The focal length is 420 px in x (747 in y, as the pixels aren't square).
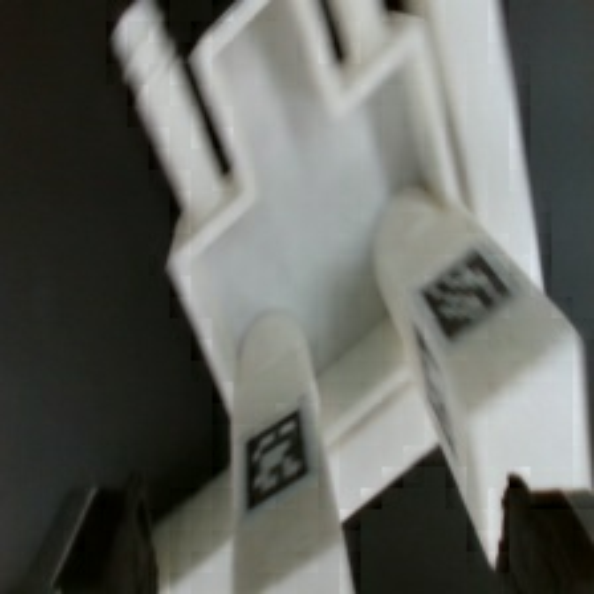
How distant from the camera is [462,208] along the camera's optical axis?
15.5cm

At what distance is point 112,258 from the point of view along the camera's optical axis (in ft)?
0.564

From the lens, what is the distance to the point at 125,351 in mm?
182

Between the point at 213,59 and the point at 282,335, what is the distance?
68 millimetres

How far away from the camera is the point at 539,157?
0.621 feet

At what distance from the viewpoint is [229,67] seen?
16.0 centimetres

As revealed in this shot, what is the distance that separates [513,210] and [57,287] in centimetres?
18.1

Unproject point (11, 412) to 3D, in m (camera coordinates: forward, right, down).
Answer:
(0.181, -0.125, 0.029)

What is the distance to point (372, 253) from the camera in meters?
0.187

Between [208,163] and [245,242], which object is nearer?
[208,163]

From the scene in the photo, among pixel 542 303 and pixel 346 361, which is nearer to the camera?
pixel 542 303

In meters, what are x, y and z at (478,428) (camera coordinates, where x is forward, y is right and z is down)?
(0.105, 0.044, 0.019)

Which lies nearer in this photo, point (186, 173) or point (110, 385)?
point (186, 173)

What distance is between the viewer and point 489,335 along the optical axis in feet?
0.383

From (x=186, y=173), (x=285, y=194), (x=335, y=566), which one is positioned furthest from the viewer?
(x=285, y=194)

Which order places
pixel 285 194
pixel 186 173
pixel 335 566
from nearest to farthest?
pixel 335 566 → pixel 186 173 → pixel 285 194

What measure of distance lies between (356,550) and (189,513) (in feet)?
0.292

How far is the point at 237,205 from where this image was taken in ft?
0.483

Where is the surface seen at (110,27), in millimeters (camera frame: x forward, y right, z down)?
(153, -70, -54)

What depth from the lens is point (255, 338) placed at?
0.587 ft

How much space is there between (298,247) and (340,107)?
1.82 inches

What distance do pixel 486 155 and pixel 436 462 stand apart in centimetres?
10.2

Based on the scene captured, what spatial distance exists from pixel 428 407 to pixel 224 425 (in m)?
0.094
